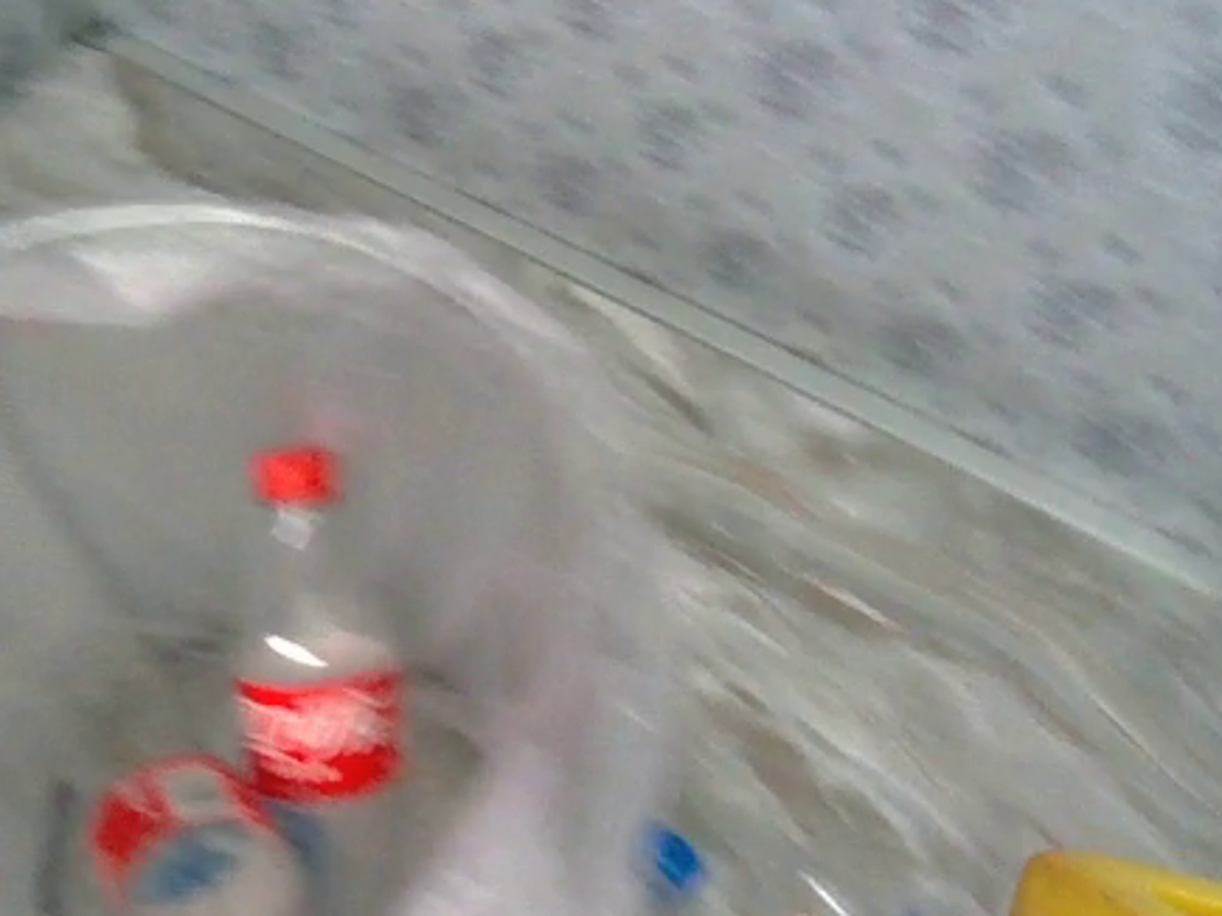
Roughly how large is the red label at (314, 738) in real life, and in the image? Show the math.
True span ~ 5.6 cm
Edges: (249, 744), (398, 732)
Span in the image = sqrt((398 - 249)**2 + (744 - 732)**2) = 149 px
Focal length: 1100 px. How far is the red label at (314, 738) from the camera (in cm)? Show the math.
Distance = focal length * true span / span in the image = 1100 * 5.6 / 149 = 41.3 cm
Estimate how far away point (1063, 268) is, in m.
0.534
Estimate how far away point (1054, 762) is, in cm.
53.2
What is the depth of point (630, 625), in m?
0.256
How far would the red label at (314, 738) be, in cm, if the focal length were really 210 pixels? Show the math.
Distance = focal length * true span / span in the image = 210 * 5.6 / 149 = 7.9 cm
